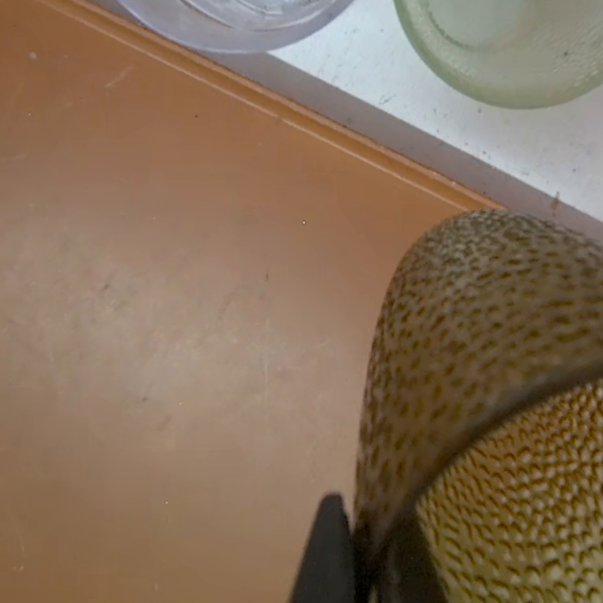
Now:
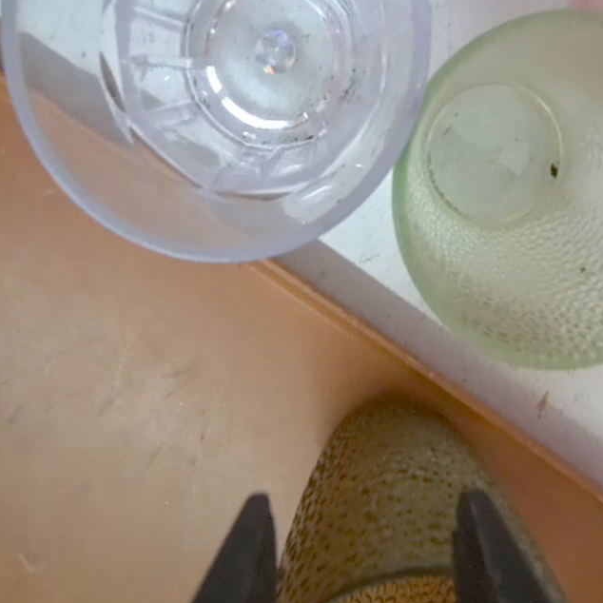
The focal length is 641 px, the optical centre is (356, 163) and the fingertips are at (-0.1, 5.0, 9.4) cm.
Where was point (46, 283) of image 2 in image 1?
[119, 164]
